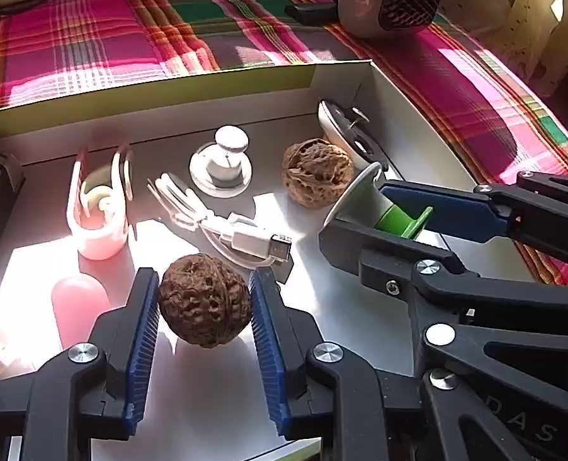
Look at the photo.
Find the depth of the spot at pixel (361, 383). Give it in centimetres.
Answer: Approximately 7.7cm
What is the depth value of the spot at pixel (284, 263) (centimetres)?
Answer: Approximately 15.4cm
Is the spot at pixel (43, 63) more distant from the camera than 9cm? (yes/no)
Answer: Yes
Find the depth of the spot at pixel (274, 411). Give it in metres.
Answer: Approximately 0.081m
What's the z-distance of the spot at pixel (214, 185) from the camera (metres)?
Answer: Approximately 0.152m
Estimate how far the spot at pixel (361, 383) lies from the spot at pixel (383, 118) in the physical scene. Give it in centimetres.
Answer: Approximately 15.9cm
